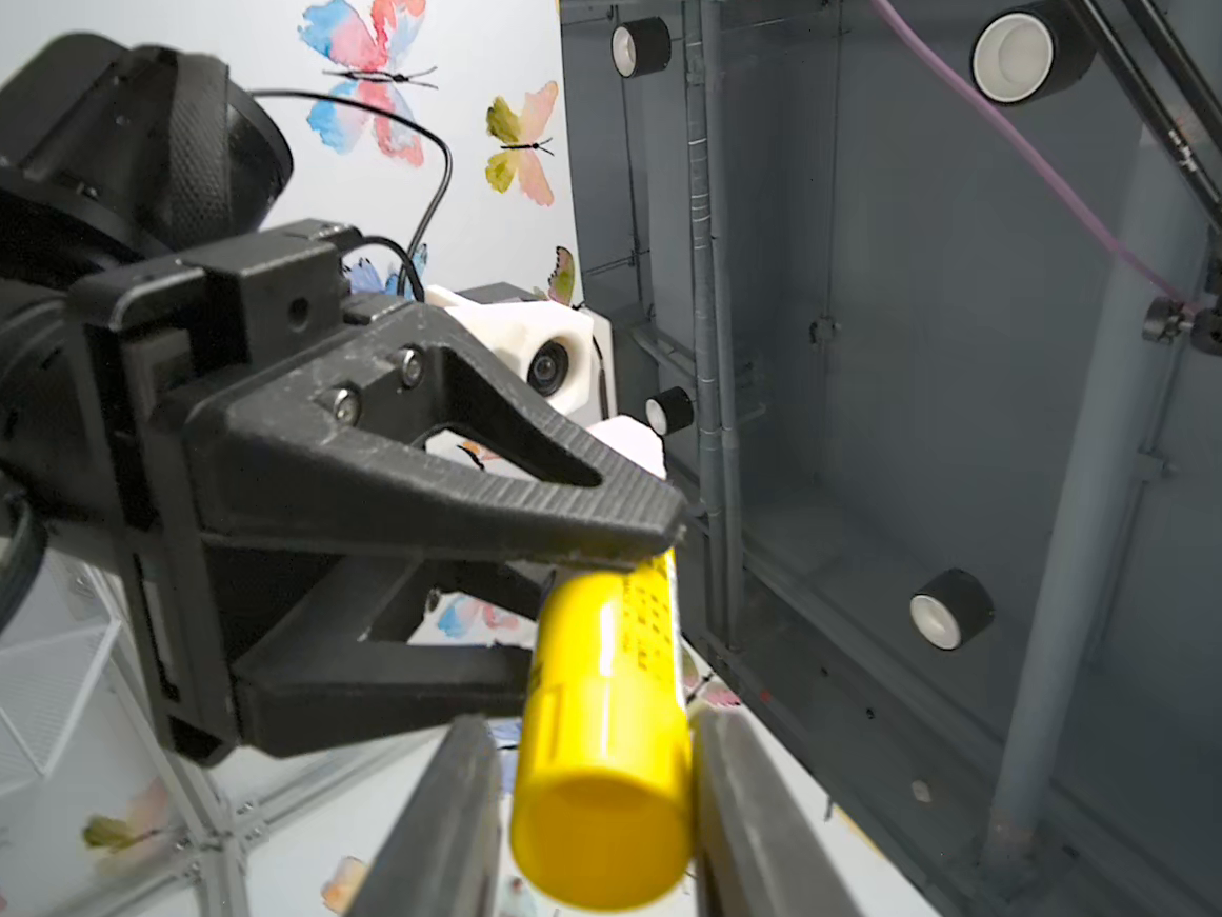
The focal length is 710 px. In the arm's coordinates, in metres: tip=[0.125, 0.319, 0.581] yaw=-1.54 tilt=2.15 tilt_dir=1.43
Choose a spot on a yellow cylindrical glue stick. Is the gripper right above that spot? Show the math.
Yellow cylindrical glue stick: at (604, 754)
Spot straight below the gripper: (543, 788)
Offset right in the picture ~ 0.005 m
Offset up in the picture ~ -0.008 m (measured in the arm's xy plane; from this camera angle, the point appears above the landing spot)
Picture right, in the arm's axes = (cos(yaw), sin(yaw)) = (cos(-1.54), sin(-1.54)) = (0.031, -1.000)
Picture up, in the arm's axes = (-sin(yaw), cos(yaw)) = (1.000, 0.031)
Move = offset right * picture right + offset up * picture up = 0.005 * (0.031, -1.000) + (-0.008) * (1.000, 0.031) = (-0.008, -0.005) m
Target = tip + move = (0.125, 0.319) + (-0.008, -0.005) = (0.117, 0.314) m
Length of the move = sqrt((-0.008)**2 + (-0.005)**2) = 0.009 m
Lined up (within 0.02 m)? 0.009 < 0.02, so yes
